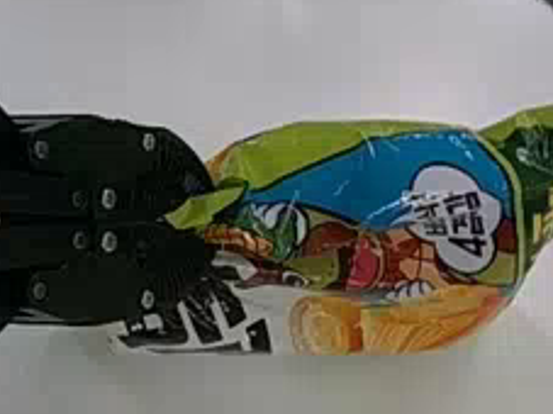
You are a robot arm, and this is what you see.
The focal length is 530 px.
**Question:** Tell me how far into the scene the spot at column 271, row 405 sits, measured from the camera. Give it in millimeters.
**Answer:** 264 millimeters.

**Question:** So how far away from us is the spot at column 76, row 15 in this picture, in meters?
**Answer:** 0.439 meters.

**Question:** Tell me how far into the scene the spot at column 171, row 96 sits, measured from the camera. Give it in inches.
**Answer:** 15.5 inches.

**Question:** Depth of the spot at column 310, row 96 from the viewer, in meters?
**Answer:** 0.413 meters.

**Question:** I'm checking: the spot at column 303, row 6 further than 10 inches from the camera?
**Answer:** Yes.

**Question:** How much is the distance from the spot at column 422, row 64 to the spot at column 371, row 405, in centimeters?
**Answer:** 31.2 centimeters.

